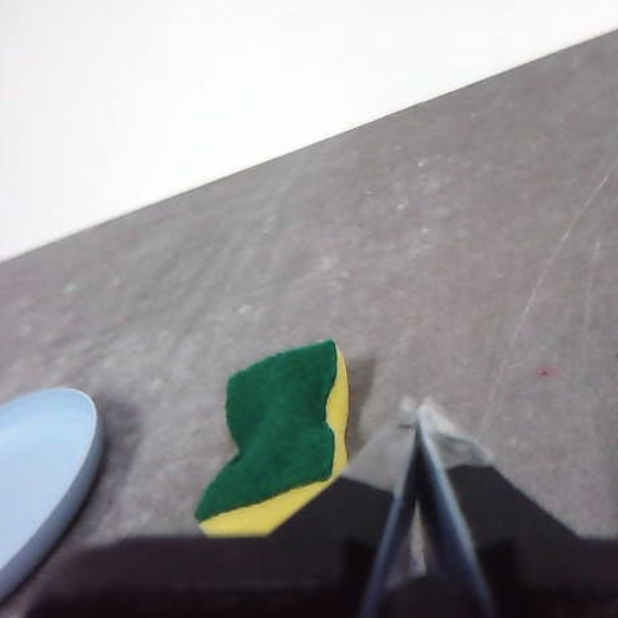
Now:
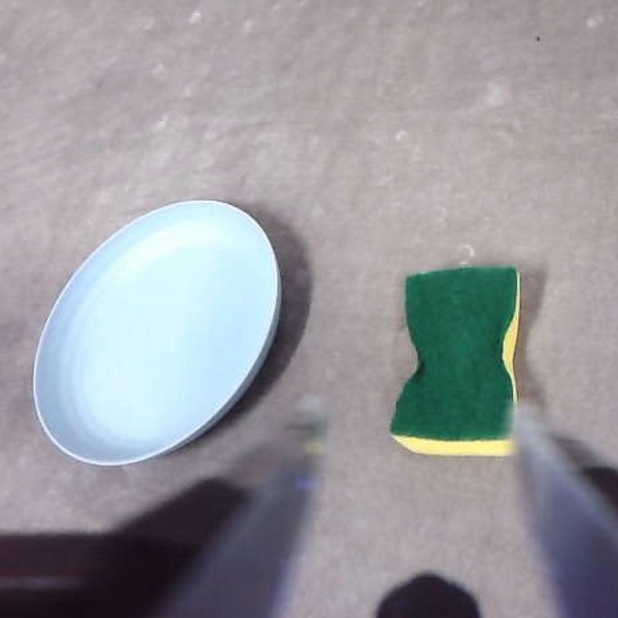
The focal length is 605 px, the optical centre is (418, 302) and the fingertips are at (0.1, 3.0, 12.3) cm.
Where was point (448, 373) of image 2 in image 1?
[264, 440]
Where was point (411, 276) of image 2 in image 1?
[232, 378]
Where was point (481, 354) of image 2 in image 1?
[299, 415]
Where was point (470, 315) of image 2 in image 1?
[288, 385]
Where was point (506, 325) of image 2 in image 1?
[328, 388]
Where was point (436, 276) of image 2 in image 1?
[256, 367]
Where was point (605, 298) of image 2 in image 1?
[429, 362]
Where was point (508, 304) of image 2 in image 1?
[328, 369]
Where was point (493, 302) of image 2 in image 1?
[312, 370]
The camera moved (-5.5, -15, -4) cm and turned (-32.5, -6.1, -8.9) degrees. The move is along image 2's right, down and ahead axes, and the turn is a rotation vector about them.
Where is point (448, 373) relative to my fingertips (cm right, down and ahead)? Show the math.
Same point in image 1: (264, 440)
Lens distortion: small
Corrected for the turn = (264, 440) rotated by (32.5, 6.1, 8.9) degrees = (335, 66)
Disparity in y = 66 - 373 = -307 px
Pixels from centre = 66 - 302 = -236 px
Depth = (focal length · move down - pixels from centre · move ahead) / disparity = (605 · (-15) - (-236) · (-4)) / (-307) = (-9075 - 944) / (-307) = -10019 / (-307) = 32.6 cm
Right of the camera = (x - centre x) · depth / focal length = (448 - 418) · 32.6 / 605 = 1.6 cm
Down from the camera = (y - centre y) · depth / focal length = (373 - 302) · 32.6 / 605 = 3.8 cm
From the fingertips = (right, down, depth) - fingertips = (1.6, 3.8, 32.6) - (0.1, 3.0, 12.3) = (1.5, 0.8, 20.3) cm
Would the fingertips close on that exact spot? no
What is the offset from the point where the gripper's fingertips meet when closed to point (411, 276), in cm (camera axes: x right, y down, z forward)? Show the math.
Same point in image 1: (232, 378)
Lens distortion: small
Corrected for the turn = (232, 378) rotated by (32.5, 6.1, 8.9) degrees = (304, -9)
Disparity in y = -9 - 276 = -285 px
Pixels from centre = -9 - 302 = -311 px
Depth = (focal length · move down - pixels from centre · move ahead) / disparity = (605 · (-15) - (-311) · (-4)) / (-285) = (-9075 - 1244) / (-285) = -10319 / (-285) = 36.2 cm
Right of the camera = (x - centre x) · depth / focal length = (411 - 418) · 36.2 / 605 = -0.4 cm
Down from the camera = (y - centre y) · depth / focal length = (276 - 302) · 36.2 / 605 = -1.6 cm
From the fingertips = (right, down, depth) - fingertips = (-0.4, -1.6, 36.2) - (0.1, 3.0, 12.3) = (-0.5, -4.6, 23.9) cm
Would the fingertips close on that exact spot? no
